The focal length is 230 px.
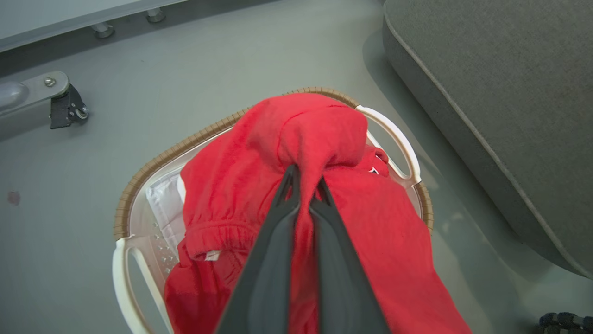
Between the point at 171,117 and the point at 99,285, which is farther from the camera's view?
the point at 171,117

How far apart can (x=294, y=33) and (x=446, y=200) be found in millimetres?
471

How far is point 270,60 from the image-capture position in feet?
1.559

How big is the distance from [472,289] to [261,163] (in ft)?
1.469

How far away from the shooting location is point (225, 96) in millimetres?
429

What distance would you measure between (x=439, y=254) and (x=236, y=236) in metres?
0.394

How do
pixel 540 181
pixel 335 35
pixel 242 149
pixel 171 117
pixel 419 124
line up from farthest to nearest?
pixel 335 35 > pixel 419 124 > pixel 171 117 > pixel 540 181 > pixel 242 149

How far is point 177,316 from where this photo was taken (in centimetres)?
19.3

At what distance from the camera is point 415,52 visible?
0.373 metres

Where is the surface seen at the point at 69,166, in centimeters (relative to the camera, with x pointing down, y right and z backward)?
(1.2, -36.7, -34.6)

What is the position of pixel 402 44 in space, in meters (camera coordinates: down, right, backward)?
(-0.198, 0.181, -0.387)

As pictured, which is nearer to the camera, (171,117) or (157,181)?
(157,181)

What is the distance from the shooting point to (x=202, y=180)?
0.473 feet

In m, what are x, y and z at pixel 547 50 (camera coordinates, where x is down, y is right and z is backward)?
(-0.119, 0.274, -0.231)

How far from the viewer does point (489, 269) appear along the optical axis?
379 millimetres

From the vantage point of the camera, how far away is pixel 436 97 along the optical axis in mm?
382

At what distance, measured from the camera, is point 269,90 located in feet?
1.467

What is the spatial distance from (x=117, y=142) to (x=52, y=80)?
0.121 metres

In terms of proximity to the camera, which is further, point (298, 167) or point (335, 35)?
point (335, 35)

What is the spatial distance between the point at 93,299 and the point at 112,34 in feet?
1.602

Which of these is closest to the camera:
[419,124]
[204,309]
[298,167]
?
[298,167]

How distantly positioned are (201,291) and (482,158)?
0.430 m

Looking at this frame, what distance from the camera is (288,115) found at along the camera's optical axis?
110 mm
